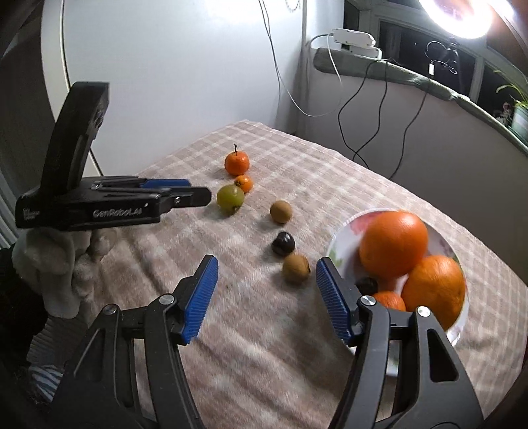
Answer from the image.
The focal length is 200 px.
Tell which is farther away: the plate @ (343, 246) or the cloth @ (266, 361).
Probably the plate.

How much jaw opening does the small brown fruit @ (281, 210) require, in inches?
Just about 1.0 in.

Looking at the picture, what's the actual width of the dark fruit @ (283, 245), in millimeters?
The dark fruit @ (283, 245): about 22 mm.

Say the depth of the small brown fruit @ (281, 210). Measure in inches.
About 9.0 in from the camera.

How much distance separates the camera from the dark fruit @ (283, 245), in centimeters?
Looks like 19.8 cm.

